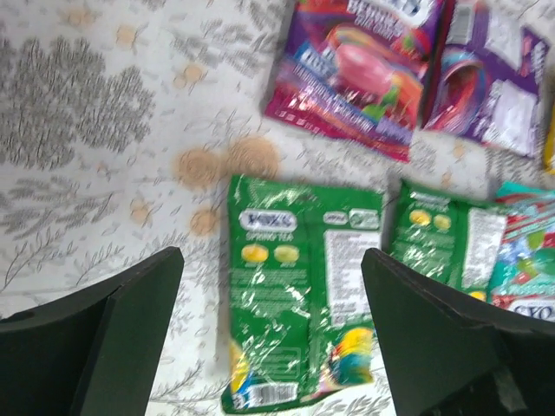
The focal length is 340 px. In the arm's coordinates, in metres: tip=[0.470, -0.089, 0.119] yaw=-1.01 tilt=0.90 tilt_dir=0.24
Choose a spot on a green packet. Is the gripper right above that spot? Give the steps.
Green packet: at (447, 234)
Going straight down, the gripper lands at: (217, 232)
Offset right in the image ~ 0.197 m
Offset up in the image ~ -0.006 m
Image right, in the arm's axes = (cos(yaw), sin(yaw)) = (cos(-1.01), sin(-1.01)) = (0.532, -0.847)
Image up, in the arm's axes = (-sin(yaw), cos(yaw)) = (0.847, 0.532)
Move = offset right * image right + offset up * image up = 0.197 * (0.532, -0.847) + (-0.006) * (0.847, 0.532) = (0.100, -0.170) m
Goal = tip + move = (0.470, -0.089) + (0.100, -0.170) = (0.570, -0.259) m
Distance to move = sqrt(0.100**2 + (-0.170)**2) = 0.197 m
Lined up (within 0.02 m)? 0.197 >= 0.02, so no
